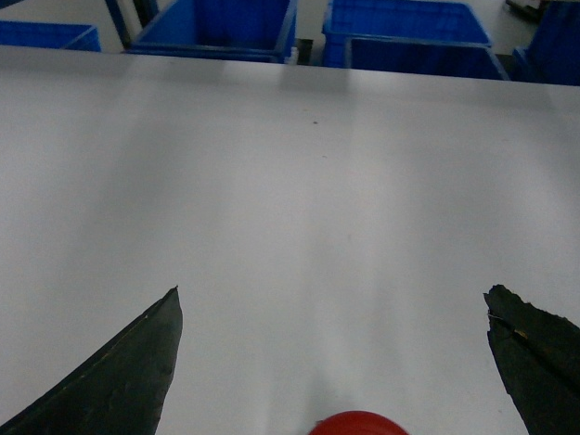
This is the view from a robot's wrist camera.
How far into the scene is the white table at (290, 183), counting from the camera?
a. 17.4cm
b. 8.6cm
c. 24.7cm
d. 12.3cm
c
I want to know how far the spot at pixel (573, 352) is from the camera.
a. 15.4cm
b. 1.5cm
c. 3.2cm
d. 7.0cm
d
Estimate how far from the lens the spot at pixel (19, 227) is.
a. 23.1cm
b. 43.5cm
a
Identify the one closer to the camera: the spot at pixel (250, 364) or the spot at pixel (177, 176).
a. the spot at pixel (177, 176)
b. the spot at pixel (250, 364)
b
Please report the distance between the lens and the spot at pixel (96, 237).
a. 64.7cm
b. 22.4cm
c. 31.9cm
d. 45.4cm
b
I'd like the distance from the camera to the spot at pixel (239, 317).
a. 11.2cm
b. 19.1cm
b
